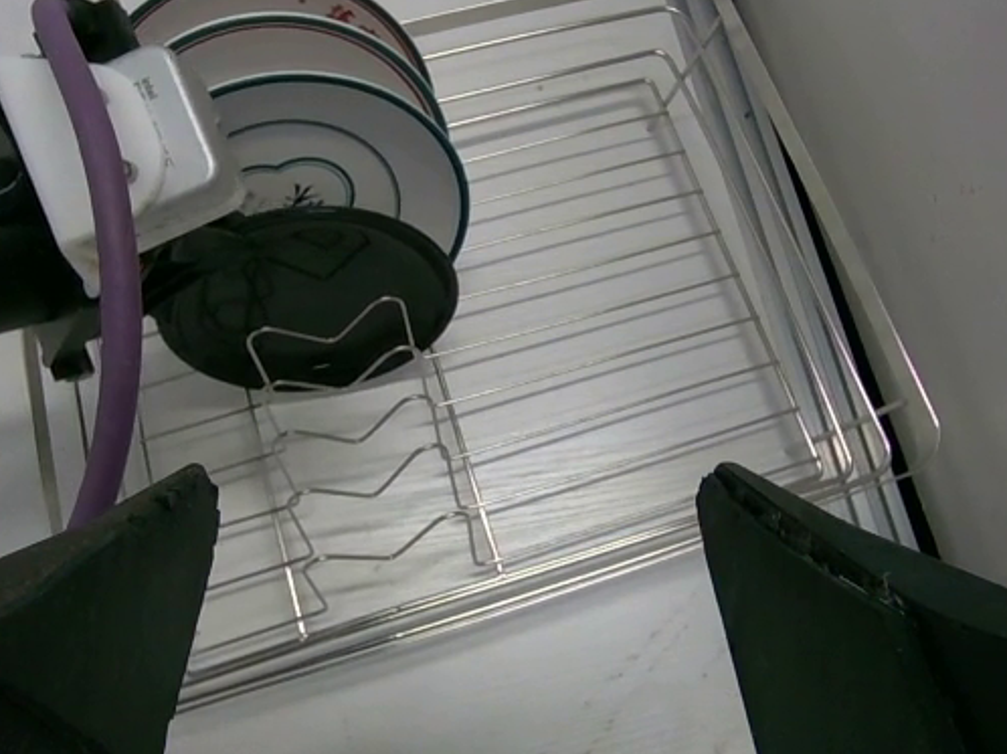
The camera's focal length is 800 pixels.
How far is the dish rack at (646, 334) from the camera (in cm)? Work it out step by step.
True span: about 32.8 cm
Opposite edges: (430, 19), (564, 593)
Span in pixels = sqrt((564 - 430)^2 + (593 - 19)^2) = 589 px
Depth = focal length * true span / span in pixels = 800 * 32.8 / 589 = 44.6 cm
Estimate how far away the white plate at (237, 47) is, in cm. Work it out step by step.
True span: about 11.2 cm
Opposite edges: (179, 38), (423, 80)
Span in pixels = sqrt((423 - 179)^2 + (80 - 38)^2) = 248 px
Depth = focal length * true span / span in pixels = 800 * 11.2 / 248 = 36.1 cm
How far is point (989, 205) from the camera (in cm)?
40.4
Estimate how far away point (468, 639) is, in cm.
43.3
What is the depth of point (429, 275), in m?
0.402
